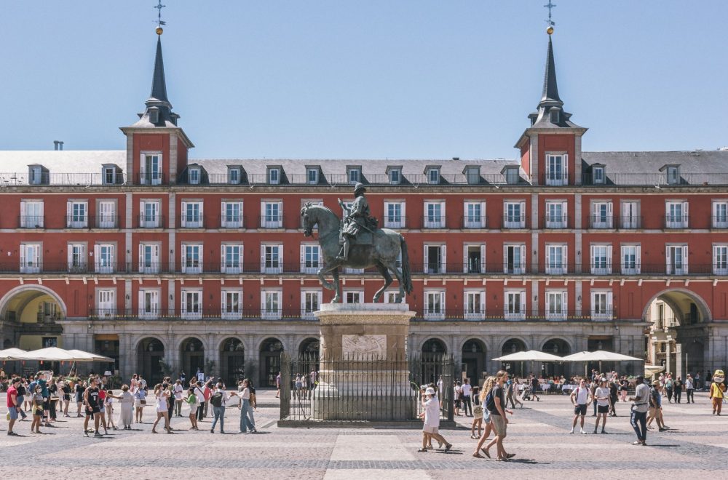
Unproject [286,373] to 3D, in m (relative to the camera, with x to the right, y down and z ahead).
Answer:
(-2.27, 3.91, 28.80)

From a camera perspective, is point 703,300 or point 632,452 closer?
point 632,452

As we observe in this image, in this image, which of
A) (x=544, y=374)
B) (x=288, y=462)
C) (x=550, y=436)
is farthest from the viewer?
(x=544, y=374)

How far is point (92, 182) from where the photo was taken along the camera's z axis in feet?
232

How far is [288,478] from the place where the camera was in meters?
17.5

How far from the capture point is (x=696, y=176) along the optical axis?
70.2m

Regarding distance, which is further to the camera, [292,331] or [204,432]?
[292,331]

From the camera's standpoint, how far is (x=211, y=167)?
7288 cm

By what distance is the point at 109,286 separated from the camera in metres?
67.8

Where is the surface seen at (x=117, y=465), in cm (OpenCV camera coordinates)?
(-488, 447, 1950)

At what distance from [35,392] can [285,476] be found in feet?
43.8

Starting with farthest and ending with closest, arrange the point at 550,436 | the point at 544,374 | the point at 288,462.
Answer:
the point at 544,374 → the point at 550,436 → the point at 288,462

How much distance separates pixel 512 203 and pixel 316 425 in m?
42.5

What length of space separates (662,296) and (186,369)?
35.0 metres

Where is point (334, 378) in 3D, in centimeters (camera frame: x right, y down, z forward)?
(-87, 408, 2895)

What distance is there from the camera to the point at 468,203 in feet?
226

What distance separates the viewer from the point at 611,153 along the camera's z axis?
73375 mm

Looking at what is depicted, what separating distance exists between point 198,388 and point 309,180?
1539 inches

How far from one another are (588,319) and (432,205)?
43.6ft

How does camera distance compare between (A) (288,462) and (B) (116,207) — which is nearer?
(A) (288,462)

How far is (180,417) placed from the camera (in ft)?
122

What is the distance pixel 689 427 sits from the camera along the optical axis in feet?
102

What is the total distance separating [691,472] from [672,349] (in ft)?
210
